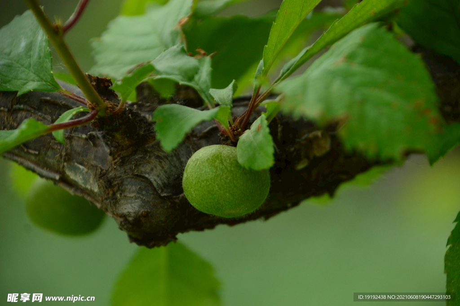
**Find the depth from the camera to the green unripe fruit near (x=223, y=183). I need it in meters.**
0.158 meters

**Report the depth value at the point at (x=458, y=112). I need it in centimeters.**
22.0 centimeters

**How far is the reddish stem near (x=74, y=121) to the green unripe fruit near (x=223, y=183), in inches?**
2.1 inches

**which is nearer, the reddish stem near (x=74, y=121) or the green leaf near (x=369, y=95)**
the green leaf

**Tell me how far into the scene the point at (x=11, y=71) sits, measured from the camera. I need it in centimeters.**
18.6 centimeters

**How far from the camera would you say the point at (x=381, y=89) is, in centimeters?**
12.3 centimeters

